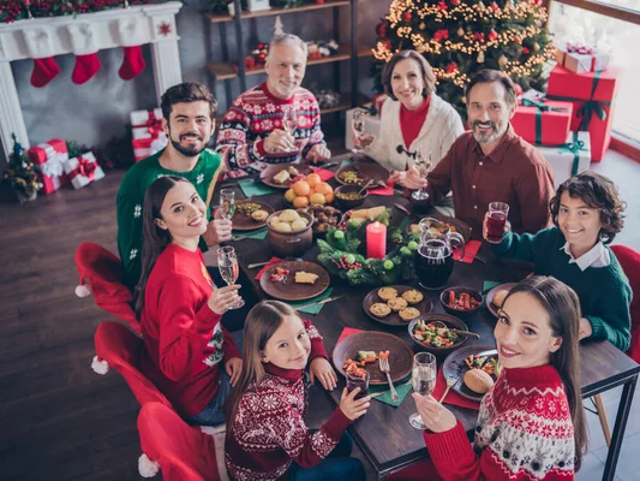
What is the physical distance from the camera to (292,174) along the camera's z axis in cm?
328

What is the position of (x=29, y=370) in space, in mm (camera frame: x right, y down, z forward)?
(-1426, 640, 3454)

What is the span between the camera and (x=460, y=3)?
15.3ft

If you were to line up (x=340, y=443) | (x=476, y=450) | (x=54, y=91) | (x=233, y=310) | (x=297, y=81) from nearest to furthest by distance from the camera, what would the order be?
(x=476, y=450)
(x=340, y=443)
(x=233, y=310)
(x=297, y=81)
(x=54, y=91)

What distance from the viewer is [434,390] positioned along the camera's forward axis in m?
2.01

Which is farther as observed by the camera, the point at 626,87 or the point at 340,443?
the point at 626,87

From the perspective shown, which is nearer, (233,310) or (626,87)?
(233,310)

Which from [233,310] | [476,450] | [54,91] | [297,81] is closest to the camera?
[476,450]

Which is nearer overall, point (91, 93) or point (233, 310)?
point (233, 310)

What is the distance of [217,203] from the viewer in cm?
319

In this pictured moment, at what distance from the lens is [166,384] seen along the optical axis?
235 cm

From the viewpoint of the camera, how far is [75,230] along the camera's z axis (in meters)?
4.74

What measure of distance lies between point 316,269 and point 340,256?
119 mm

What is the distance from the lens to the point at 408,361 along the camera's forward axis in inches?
83.2

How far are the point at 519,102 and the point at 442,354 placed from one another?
11.1 feet

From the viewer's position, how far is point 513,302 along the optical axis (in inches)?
67.6

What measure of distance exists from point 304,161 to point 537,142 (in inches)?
80.7

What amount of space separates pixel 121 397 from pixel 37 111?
2.92 m

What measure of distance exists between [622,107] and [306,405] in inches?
179

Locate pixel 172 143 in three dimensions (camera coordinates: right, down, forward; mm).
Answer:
(-600, -393, 2853)

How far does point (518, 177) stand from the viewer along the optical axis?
9.37 feet

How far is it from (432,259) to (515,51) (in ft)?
9.87

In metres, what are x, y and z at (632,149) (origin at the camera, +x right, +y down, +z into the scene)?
(2.40, -0.70, 5.36)
